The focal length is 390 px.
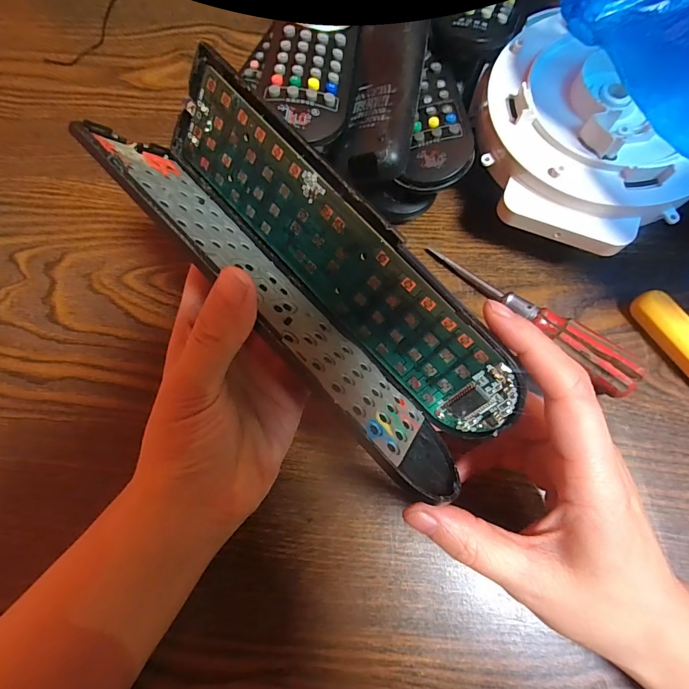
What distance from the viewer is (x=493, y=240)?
0.872 feet

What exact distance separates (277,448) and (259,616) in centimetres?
11.1

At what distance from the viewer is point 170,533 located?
0.507 ft

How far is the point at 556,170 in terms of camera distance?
0.21m

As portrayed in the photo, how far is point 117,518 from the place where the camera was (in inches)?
6.27

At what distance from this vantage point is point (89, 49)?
32.0cm

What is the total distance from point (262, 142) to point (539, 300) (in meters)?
0.19

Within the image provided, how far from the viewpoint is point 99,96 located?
1.024 ft

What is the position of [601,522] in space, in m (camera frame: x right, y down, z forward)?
(0.088, 0.061, 0.133)

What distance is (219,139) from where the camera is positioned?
0.17m

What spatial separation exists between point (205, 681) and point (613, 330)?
1.008ft

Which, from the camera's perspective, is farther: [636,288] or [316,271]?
[636,288]

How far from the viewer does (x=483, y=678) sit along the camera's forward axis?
0.20 m

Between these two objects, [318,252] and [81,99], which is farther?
[81,99]

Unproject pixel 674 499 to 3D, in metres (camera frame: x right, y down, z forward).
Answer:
(0.185, 0.087, 0.219)

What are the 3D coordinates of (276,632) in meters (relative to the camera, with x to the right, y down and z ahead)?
(-0.037, 0.155, 0.210)

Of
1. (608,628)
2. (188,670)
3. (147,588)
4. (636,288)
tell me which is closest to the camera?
(608,628)

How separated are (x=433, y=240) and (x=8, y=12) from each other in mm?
415

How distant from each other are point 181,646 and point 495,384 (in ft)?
0.70

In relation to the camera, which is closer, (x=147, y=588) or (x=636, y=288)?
(x=147, y=588)

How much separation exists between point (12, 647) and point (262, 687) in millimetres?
117

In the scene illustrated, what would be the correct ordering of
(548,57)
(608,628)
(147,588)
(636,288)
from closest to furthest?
(608,628), (147,588), (548,57), (636,288)

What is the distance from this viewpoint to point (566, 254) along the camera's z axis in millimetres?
259
